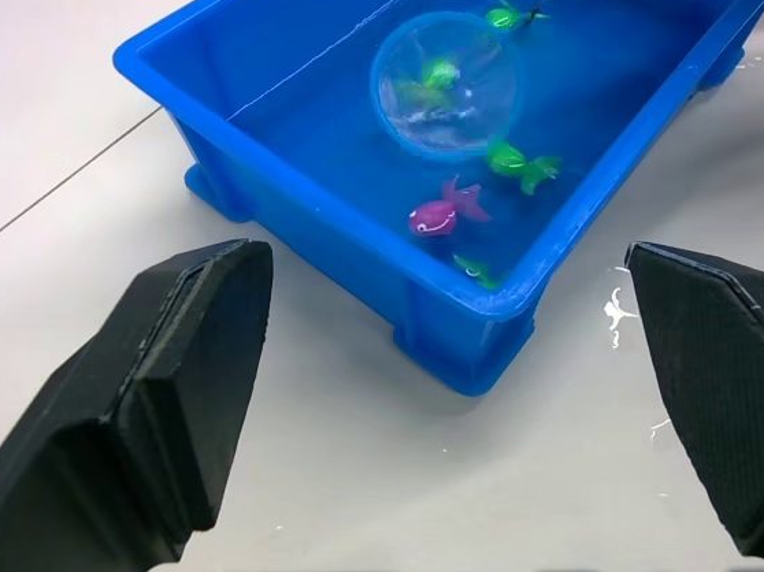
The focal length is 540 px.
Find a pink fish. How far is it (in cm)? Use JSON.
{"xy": [444, 212], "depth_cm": 23.7}
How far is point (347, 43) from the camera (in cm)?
28.5
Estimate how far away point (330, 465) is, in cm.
20.8
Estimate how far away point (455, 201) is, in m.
0.244
